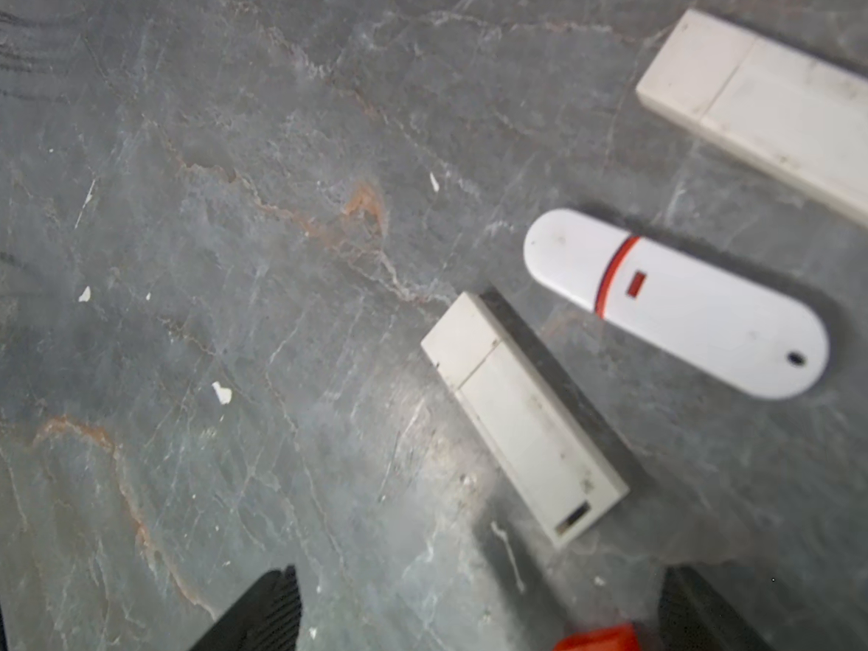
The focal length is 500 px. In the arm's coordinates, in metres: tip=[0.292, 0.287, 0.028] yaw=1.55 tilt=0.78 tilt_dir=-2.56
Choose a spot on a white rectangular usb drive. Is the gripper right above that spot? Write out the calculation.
White rectangular usb drive: at (566, 481)
Spot straight below the gripper: (527, 562)
Offset right in the picture ≈ 0.013 m
Offset up in the picture ≈ 0.018 m
Picture right, in the arm's axes = (cos(yaw), sin(yaw)) = (cos(1.55), sin(1.55)) = (0.021, 1.000)
Picture up, in the arm's axes = (-sin(yaw), cos(yaw)) = (-1.000, 0.021)
Move = offset right × picture right + offset up × picture up = 0.013 × (0.021, 1.000) + 0.018 × (-1.000, 0.021) = (-0.018, 0.013) m
Target = tip + move = (0.292, 0.287) + (-0.018, 0.013) = (0.274, 0.300) m
Length of the move = √((-0.018)² + 0.013²) = 0.022 m
Lined up (within 0.02 m)? 0.022 ≥ 0.02, so no
